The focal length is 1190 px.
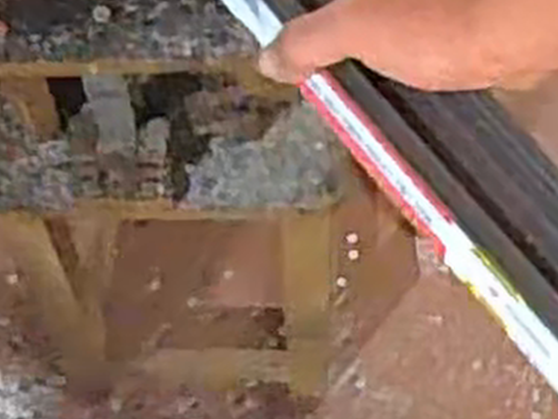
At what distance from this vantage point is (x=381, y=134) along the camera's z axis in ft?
1.797

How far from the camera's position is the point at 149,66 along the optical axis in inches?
30.10

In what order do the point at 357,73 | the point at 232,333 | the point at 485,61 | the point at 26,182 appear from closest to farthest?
1. the point at 485,61
2. the point at 357,73
3. the point at 26,182
4. the point at 232,333

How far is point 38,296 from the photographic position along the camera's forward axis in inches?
51.34

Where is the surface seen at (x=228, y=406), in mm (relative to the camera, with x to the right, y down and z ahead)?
(-54, 210, 1255)

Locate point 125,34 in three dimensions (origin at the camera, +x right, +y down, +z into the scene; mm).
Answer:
(-99, -112, 766)

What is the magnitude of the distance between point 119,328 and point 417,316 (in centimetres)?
32.2

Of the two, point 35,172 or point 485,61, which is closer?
point 485,61

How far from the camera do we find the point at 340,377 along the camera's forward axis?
4.140ft

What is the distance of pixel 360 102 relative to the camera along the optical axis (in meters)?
0.553

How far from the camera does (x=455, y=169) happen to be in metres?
0.544

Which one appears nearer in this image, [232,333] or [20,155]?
[20,155]

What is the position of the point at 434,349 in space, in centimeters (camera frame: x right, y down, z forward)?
(16.5, 14.9, 126.3)

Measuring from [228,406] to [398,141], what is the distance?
2.478 ft

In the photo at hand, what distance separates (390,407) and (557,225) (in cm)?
73.6

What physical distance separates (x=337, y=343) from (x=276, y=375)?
7.5 cm

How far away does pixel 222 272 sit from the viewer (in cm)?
131.6

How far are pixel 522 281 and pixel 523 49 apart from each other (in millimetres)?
101

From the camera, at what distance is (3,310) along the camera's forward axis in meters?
1.300

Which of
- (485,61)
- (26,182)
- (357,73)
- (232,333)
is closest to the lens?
(485,61)

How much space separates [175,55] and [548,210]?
1.011 feet

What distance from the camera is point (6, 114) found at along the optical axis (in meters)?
0.891

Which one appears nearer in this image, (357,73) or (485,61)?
(485,61)
